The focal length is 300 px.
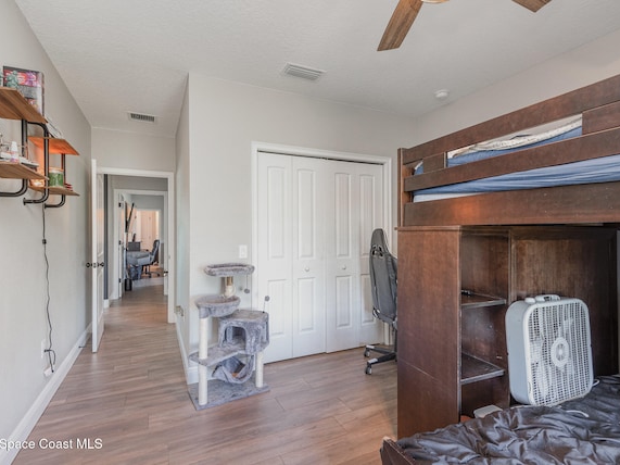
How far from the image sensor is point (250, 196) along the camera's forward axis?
286cm

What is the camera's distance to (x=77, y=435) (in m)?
1.90

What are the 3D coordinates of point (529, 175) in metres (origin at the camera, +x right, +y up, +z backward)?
(0.86, 0.22, -1.21)

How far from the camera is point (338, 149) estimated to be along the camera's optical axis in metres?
3.32

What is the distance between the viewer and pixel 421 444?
3.68 ft

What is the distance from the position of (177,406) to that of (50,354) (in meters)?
1.12

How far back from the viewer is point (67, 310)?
288cm

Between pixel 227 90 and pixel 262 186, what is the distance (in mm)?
922

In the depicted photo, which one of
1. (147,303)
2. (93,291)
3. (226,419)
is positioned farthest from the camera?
(147,303)

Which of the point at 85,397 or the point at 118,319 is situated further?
the point at 118,319

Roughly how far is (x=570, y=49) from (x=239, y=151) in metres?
2.81

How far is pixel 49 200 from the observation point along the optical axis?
97.3 inches

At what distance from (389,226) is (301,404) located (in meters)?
2.16

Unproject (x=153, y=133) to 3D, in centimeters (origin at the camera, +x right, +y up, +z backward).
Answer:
(-216, 137, -411)

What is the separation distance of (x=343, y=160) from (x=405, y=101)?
0.93 meters

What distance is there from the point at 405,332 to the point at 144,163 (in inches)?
156

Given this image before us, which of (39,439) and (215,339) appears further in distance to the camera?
(215,339)

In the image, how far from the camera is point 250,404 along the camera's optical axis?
2.29 meters

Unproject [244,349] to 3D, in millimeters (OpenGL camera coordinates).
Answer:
(-534, -947, -2445)

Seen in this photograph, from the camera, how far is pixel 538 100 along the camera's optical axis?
2659mm

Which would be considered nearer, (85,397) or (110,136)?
(85,397)

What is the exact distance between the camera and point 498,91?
2.95m

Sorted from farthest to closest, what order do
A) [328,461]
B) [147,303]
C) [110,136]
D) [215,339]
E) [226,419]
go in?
[147,303]
[110,136]
[215,339]
[226,419]
[328,461]
